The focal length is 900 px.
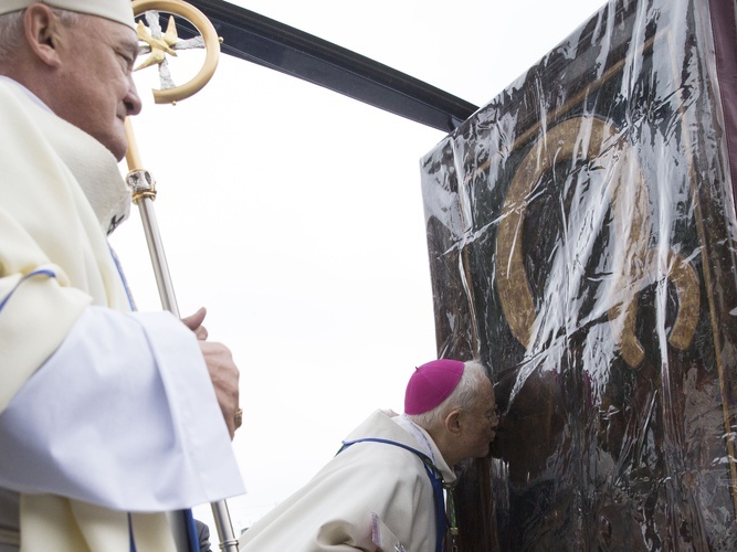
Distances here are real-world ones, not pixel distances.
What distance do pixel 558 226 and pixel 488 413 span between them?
0.67 m

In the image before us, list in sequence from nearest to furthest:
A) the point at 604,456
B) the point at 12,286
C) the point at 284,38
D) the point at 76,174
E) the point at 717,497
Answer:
the point at 12,286 → the point at 76,174 → the point at 717,497 → the point at 604,456 → the point at 284,38

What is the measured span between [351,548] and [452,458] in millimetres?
591

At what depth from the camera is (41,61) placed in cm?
143

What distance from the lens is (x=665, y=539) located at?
207 centimetres

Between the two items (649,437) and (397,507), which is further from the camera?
(397,507)

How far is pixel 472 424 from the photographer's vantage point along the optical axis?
2854 millimetres

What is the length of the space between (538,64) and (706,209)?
2.88 feet

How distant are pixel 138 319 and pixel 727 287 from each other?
1.33m

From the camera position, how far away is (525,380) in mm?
2660

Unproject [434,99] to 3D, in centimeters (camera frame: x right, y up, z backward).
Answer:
(27, 71, -364)

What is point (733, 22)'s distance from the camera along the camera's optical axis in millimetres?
2049

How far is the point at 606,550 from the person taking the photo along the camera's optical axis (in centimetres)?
227

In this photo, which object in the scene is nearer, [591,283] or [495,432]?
[591,283]

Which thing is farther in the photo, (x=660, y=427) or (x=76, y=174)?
(x=660, y=427)

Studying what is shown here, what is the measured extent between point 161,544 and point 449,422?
6.47 ft

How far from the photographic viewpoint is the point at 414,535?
8.96 ft

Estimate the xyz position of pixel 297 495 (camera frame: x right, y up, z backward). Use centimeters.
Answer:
(-22, -69, -286)

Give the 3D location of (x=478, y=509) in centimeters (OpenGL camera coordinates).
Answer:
(35, -74, -286)

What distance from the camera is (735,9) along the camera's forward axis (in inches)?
80.9

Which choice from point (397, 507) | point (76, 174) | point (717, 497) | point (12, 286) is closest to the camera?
point (12, 286)

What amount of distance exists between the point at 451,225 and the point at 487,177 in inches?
10.0

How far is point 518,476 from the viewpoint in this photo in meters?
2.68
